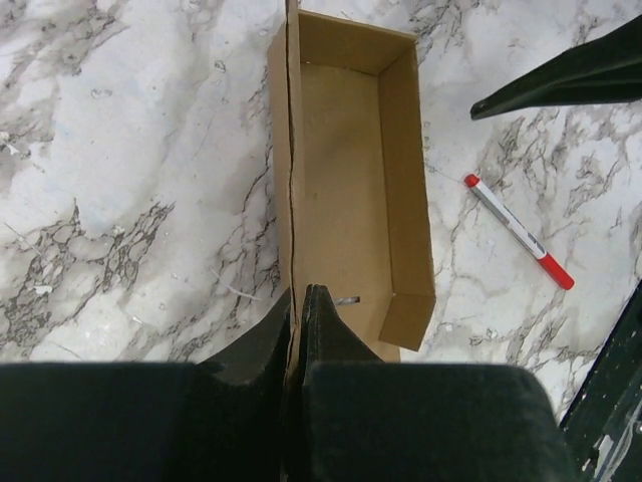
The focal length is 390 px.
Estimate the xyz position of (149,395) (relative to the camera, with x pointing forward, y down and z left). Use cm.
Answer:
(3.2, 1.2, 1.4)

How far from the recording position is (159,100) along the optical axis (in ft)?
0.85

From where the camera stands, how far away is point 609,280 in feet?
1.24

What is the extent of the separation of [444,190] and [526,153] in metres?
0.09

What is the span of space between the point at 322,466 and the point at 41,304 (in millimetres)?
271

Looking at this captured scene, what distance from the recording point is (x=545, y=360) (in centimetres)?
35.2

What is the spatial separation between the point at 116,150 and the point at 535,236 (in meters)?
0.34

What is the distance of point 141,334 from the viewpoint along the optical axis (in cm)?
25.4

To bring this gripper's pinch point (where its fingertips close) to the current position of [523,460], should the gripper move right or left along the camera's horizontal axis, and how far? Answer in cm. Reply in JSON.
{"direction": "right", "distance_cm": 2.2}

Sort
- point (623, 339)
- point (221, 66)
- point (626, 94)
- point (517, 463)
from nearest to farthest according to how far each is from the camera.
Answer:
point (517, 463) → point (626, 94) → point (221, 66) → point (623, 339)

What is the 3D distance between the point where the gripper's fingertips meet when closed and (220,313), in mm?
139

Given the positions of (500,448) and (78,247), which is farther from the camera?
(78,247)

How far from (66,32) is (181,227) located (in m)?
0.14

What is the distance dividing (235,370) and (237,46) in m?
0.27

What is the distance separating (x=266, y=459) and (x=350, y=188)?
0.24 meters

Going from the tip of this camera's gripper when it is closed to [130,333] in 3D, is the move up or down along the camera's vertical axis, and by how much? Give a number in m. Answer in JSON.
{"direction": "down", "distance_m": 0.038}

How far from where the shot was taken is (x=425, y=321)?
0.26 meters

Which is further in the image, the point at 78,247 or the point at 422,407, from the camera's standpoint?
the point at 78,247

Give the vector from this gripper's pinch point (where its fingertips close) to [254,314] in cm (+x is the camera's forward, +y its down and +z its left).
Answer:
(12.6, 2.9, 4.2)

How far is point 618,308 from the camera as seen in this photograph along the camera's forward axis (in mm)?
381

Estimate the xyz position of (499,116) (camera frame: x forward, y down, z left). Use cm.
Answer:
(34.2, -11.3, -15.3)

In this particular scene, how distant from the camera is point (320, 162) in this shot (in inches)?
11.09

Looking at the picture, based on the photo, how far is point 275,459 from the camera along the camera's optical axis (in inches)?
2.78

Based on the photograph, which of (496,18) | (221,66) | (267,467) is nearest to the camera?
(267,467)

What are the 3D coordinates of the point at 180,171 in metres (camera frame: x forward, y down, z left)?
(0.263, -0.050, 0.097)

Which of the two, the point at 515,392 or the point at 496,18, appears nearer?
the point at 515,392

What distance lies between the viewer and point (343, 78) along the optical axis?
0.950ft
